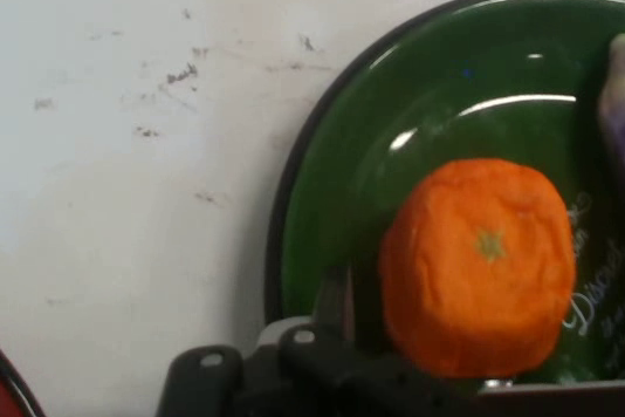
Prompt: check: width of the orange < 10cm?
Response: yes

